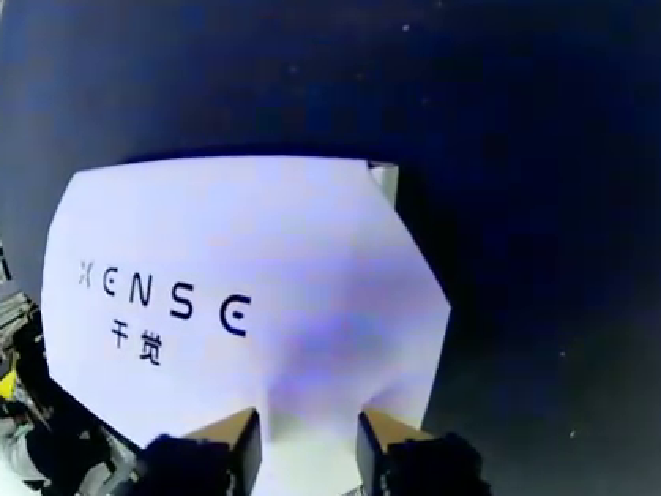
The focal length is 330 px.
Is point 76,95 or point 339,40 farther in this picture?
point 76,95

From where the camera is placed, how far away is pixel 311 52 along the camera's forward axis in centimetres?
14.0

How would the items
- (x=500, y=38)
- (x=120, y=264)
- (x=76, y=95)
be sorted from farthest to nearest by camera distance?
1. (x=76, y=95)
2. (x=120, y=264)
3. (x=500, y=38)

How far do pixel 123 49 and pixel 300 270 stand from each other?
0.710ft

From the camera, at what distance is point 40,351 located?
4.807 ft

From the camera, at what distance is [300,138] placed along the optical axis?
15.5 cm

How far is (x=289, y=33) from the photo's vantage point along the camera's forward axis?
0.460 ft

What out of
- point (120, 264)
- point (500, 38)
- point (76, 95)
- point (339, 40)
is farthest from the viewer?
point (76, 95)

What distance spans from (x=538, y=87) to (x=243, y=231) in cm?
14.3

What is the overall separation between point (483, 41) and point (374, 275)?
0.11m

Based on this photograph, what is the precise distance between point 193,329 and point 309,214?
7.7 cm

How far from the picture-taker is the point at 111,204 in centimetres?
16.5

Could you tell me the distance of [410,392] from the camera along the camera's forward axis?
11.7 centimetres

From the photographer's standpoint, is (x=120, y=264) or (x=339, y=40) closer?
(x=339, y=40)

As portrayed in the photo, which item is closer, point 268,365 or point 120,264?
point 268,365

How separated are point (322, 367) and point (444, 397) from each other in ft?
0.29

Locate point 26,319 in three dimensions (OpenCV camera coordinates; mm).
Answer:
(-2095, 425, 1517)

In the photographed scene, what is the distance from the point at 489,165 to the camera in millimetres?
128

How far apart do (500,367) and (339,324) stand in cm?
9.5

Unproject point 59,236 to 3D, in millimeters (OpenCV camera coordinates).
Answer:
(-198, -15, 184)

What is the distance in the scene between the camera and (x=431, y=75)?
12.5 centimetres

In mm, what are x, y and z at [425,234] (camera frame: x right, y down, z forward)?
(43, -7, 147)

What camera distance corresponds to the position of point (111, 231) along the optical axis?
0.536 ft
